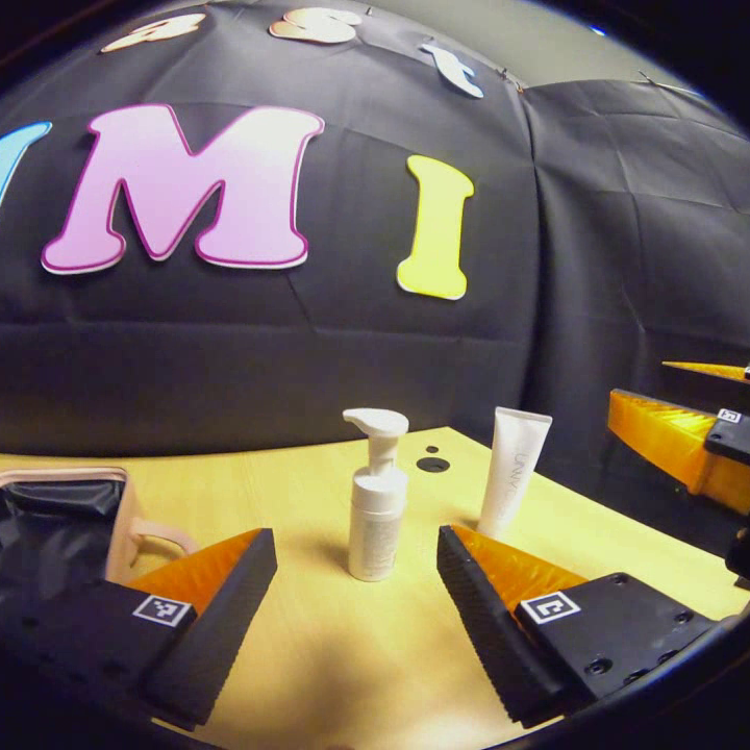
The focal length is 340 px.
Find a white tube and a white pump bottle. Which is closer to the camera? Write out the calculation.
White tube: pixel (519, 425), depth ~ 30.1 cm
White pump bottle: pixel (380, 480), depth ~ 24.2 cm
Compare the depths: 24.2 < 30.1
Closer to the camera: white pump bottle
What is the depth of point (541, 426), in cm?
29.3
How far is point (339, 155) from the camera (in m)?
0.397
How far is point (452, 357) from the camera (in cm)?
64.7
